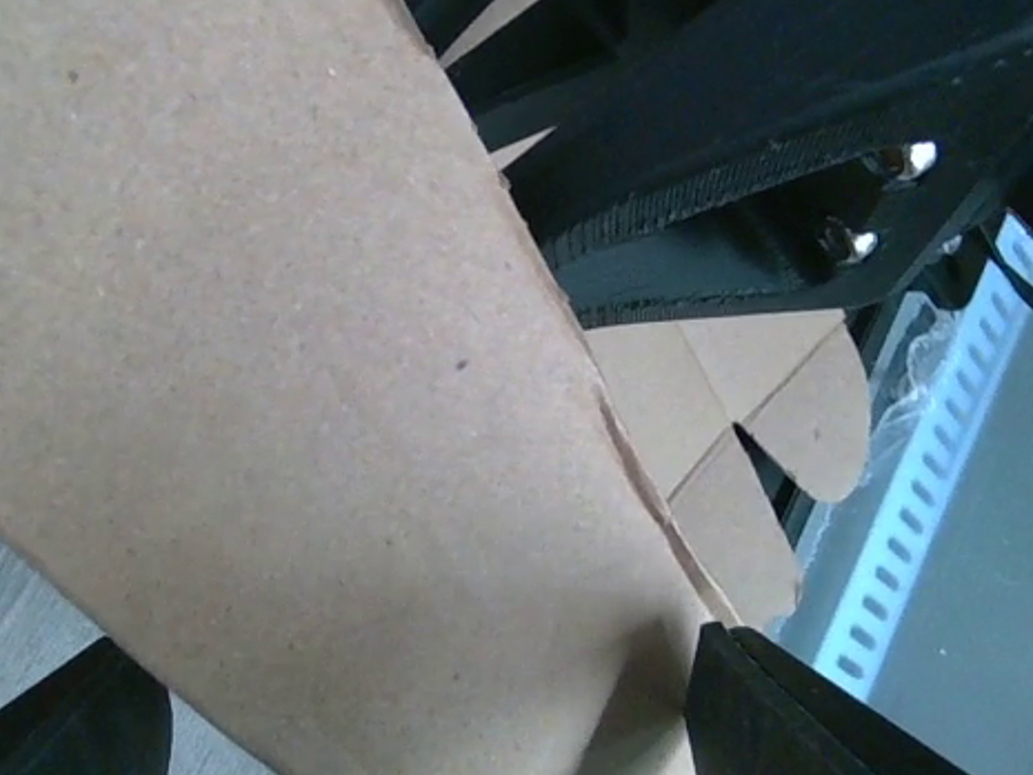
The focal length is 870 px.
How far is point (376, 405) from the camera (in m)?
0.07
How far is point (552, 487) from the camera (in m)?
0.08
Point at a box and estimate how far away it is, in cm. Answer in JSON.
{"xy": [112, 189], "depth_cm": 6.2}
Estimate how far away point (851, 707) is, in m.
0.07
